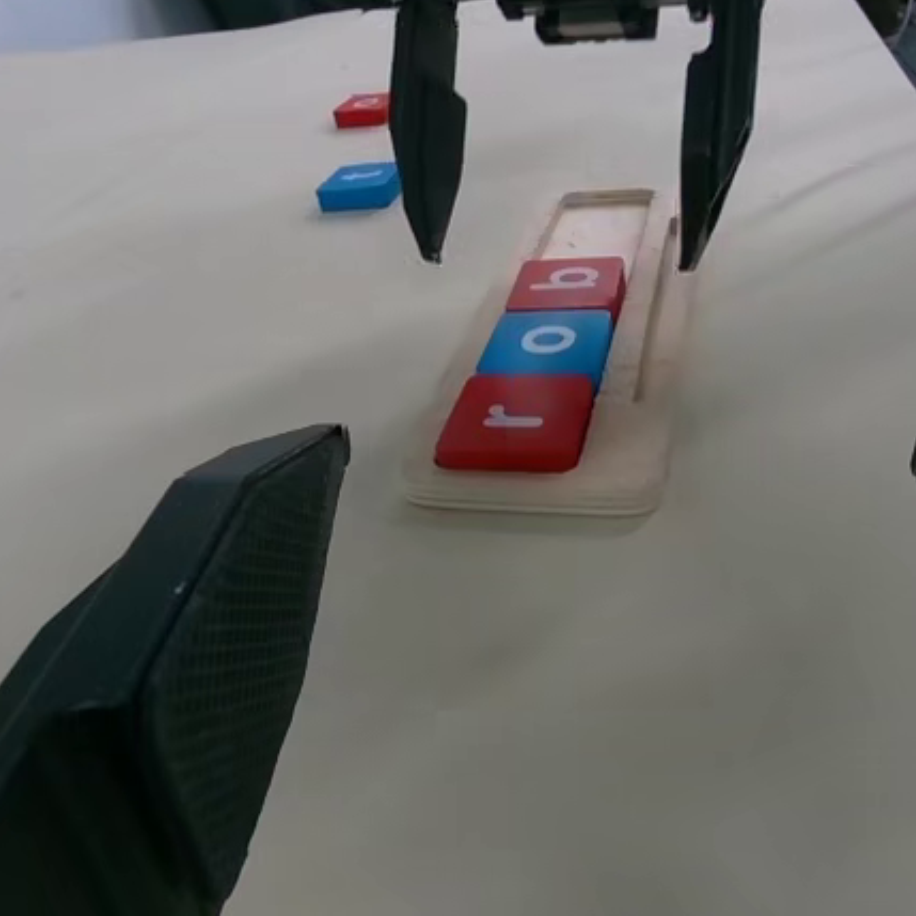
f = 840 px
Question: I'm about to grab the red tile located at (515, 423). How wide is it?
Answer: roughly 4 cm

